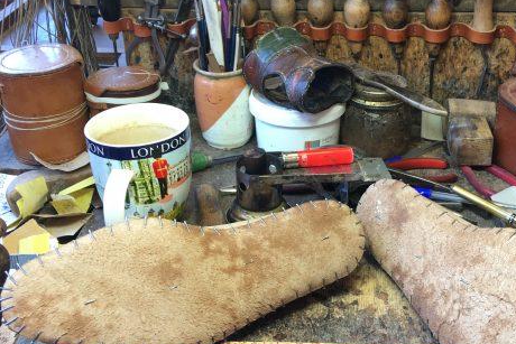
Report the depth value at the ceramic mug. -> 898 millimetres
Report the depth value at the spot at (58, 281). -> 789 millimetres
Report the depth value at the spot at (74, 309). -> 778 millimetres
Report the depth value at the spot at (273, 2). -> 1165 millimetres
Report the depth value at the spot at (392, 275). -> 866 millimetres
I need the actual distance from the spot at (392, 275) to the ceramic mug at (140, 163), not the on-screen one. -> 232 millimetres
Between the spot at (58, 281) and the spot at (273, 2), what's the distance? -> 481 millimetres
